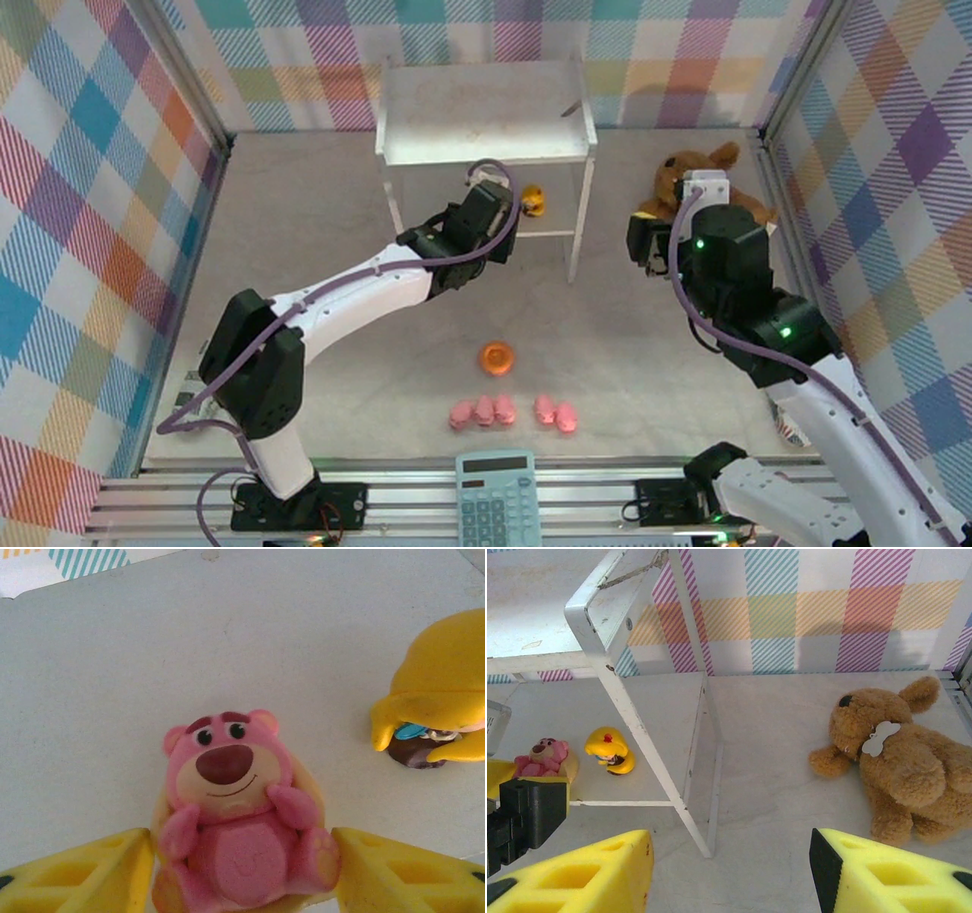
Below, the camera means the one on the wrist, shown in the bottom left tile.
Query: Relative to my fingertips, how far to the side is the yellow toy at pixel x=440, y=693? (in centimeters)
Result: right 5.0 centimetres
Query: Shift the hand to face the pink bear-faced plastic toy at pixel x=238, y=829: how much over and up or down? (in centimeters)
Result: left 0.1 centimetres / up 1.9 centimetres
